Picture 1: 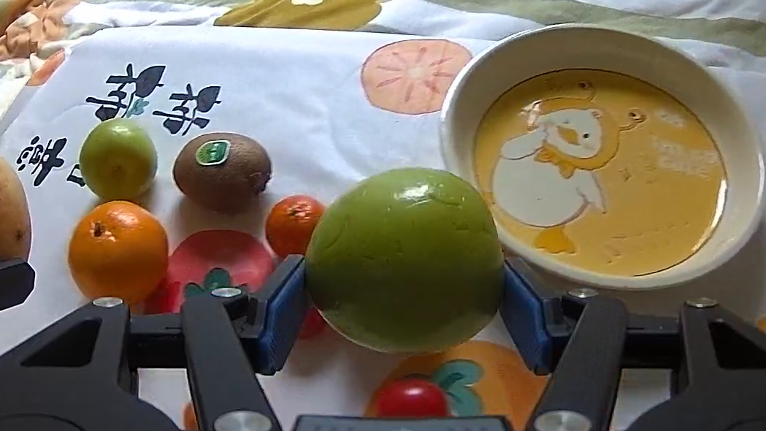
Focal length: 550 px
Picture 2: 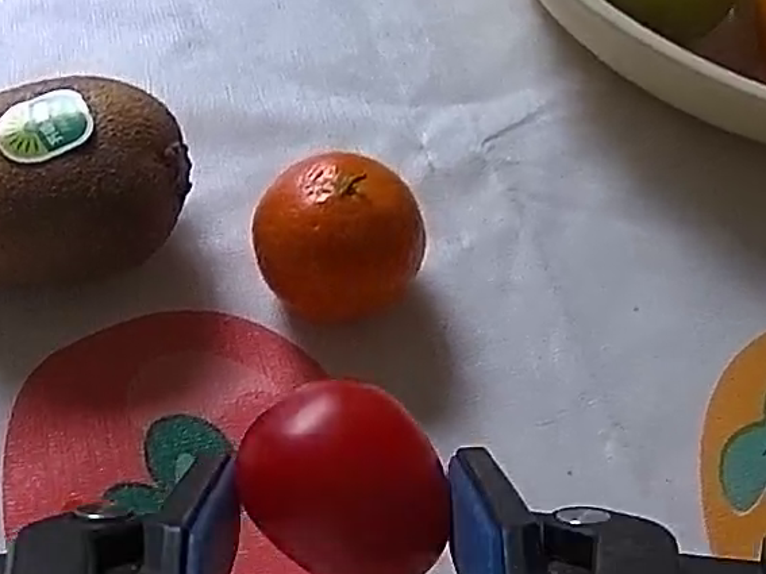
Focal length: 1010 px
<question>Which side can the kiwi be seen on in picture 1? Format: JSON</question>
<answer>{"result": "left"}</answer>
